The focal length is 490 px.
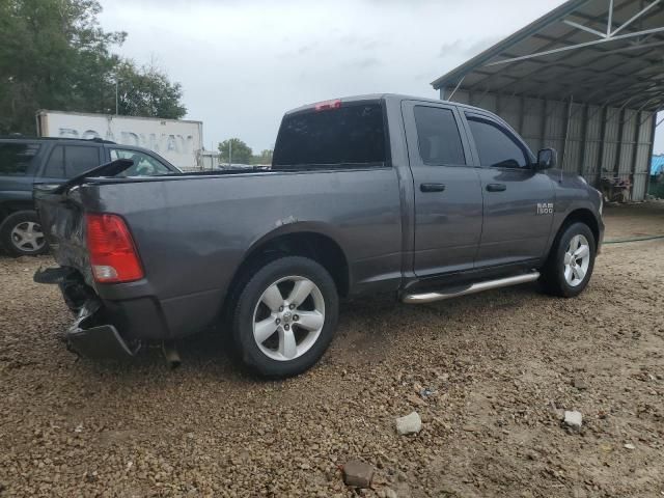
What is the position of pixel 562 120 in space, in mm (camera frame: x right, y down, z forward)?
(9325, -5176, 19891)

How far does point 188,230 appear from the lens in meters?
2.60

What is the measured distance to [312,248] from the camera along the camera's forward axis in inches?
130

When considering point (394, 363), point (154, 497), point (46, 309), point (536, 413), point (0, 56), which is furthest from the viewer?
point (0, 56)

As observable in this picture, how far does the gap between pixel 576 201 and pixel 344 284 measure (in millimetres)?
2905

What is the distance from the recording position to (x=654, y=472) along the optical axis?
2318 millimetres

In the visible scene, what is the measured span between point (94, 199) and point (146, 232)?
288 millimetres

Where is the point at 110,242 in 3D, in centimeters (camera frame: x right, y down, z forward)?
(-110, -3, 244)

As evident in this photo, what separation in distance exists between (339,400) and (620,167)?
23.5 metres

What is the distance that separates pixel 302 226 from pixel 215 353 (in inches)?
47.3

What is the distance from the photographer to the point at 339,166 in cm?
385

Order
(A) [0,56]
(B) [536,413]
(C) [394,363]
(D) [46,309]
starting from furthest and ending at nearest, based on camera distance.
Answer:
(A) [0,56], (D) [46,309], (C) [394,363], (B) [536,413]

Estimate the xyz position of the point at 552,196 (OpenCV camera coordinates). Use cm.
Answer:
(208, -50, 465)

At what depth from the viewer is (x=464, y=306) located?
472cm

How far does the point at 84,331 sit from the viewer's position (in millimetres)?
2520

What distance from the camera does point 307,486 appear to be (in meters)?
2.20

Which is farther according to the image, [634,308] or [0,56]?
[0,56]

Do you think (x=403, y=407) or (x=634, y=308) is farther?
(x=634, y=308)

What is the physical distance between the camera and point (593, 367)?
344 cm

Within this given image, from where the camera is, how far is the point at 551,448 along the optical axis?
2496mm

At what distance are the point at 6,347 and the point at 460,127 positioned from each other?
391 centimetres

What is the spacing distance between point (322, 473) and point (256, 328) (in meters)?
0.95
